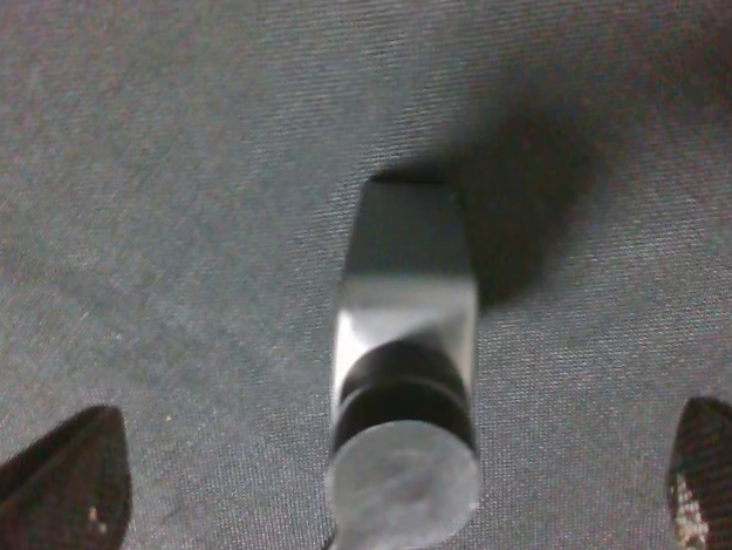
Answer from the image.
- What depth would a depth sensor at the camera report for the spot at pixel <528, 253> in centimeters? Tell me briefly.
- 26.6cm or so.
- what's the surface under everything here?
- dark grey woven fabric
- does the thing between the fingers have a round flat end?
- Yes, the end nearest the bottom of the photo is a round flat face.
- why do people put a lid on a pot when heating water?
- A lid keeps heat and steam in, so the water boils sooner.
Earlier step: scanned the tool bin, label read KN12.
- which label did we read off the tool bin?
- The tool bin label read KN12.
- Tell me the distance between the camera and the point seen at <405, 345>. (in centimeters) Tell me briefly.
- Somewhere near 16.6cm.
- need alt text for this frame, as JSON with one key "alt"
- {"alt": "Hammer head seen from above between two dark gripper fingers"}
- When you look at this photo, can you tell me which of the two, the spot at pixel <496, 525> or the spot at pixel <212, 38>, is positioned farther away from the camera that took it? Tell me briefly.
- Looks like the spot at pixel <496, 525>.
